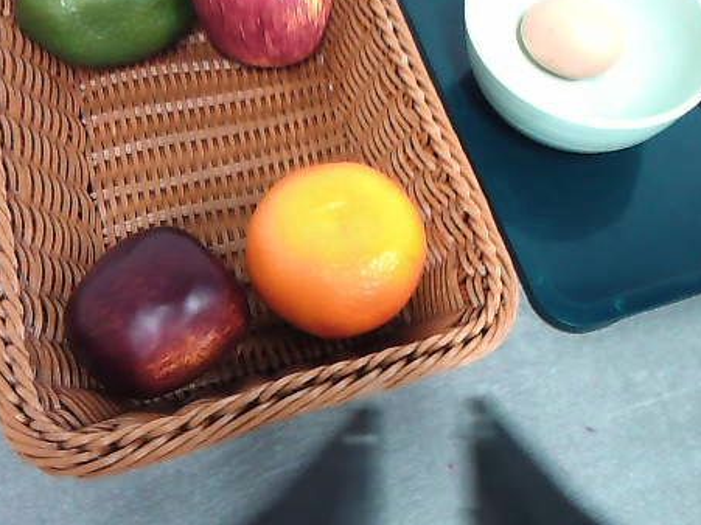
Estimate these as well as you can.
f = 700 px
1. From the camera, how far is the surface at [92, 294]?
That's 274mm.
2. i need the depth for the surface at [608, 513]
Close to 305mm.
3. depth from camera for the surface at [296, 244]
The surface at [296, 244] sits about 283mm away.
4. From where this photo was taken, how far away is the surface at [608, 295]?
It's roughly 347mm from the lens.
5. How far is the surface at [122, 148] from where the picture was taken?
It's 367mm away.
